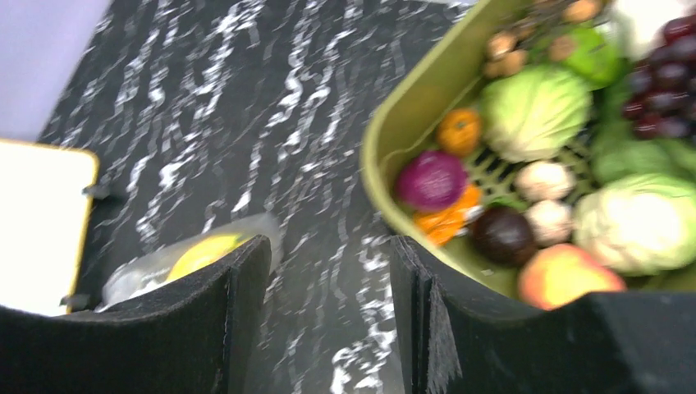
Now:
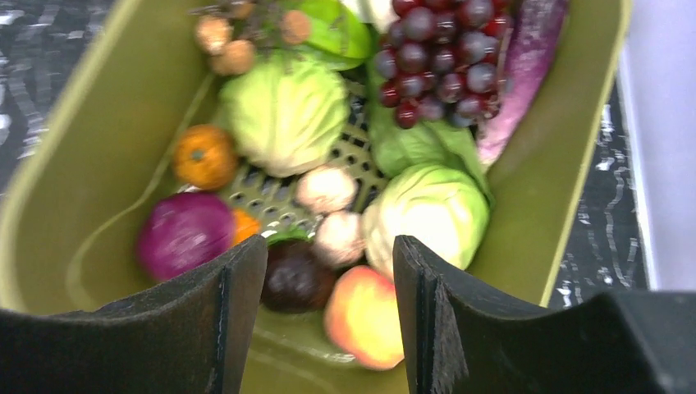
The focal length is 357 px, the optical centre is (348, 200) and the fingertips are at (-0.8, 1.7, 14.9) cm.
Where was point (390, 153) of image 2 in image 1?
[612, 164]
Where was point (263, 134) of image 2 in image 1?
[515, 118]
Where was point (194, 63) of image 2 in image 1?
[474, 66]
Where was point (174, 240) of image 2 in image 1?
[430, 176]
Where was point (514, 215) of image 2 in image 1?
out of view
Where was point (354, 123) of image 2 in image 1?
[577, 140]
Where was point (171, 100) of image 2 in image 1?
[449, 89]
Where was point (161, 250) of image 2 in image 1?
[419, 180]
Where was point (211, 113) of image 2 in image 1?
[468, 105]
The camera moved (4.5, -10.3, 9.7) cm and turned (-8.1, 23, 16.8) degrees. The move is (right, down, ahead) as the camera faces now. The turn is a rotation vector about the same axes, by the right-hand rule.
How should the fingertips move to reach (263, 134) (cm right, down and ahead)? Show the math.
In image 1: (515, 118)
Lens distortion: small
Corrected for the turn = (515, 118) rotated by (8.1, -23, -16.8) degrees = (331, 49)
Parallax in y = 49 - 134 = -85 px
Pixels from centre = 49 - 200 = -151 px
Depth = (focal length · move down - pixels from centre · move ahead) / parallax = (357 · (-10.3) - (-151) · 9.7) / (-85) = (-3677.1 - (-1464.7)) / (-85) = -2212.4 / (-85) = 26.0 cm
Right of the camera = (x - centre x) · depth / focal length = (263 - 348) · 26.0 / 357 = -6.2 cm
Down from the camera = (y - centre y) · depth / focal length = (134 - 200) · 26.0 / 357 = -4.8 cm
Offset = (right, down, depth) - fingertips = (-6.2, -4.8, 26.0) - (-0.8, 1.7, 14.9) = (-5.4, -6.5, 11.1) cm
Between the fingers? no
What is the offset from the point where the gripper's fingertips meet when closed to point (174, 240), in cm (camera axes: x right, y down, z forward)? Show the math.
In image 1: (430, 176)
Lens distortion: small
Corrected for the turn = (430, 176) rotated by (8.1, -23, -16.8) degrees = (268, 123)
Parallax in y = 123 - 240 = -117 px
Pixels from centre = 123 - 200 = -77 px
Depth = (focal length · move down - pixels from centre · move ahead) / parallax = (357 · (-10.3) - (-77) · 9.7) / (-117) = (-3677.1 - (-746.9)) / (-117) = -2930.2 / (-117) = 25.0 cm
Right of the camera = (x - centre x) · depth / focal length = (174 - 348) · 25.0 / 357 = -12.2 cm
Down from the camera = (y - centre y) · depth / focal length = (240 - 200) · 25.0 / 357 = 2.8 cm
Offset = (right, down, depth) - fingertips = (-12.2, 2.8, 25.0) - (-0.8, 1.7, 14.9) = (-11.4, 1.1, 10.1) cm
Between the fingers? no
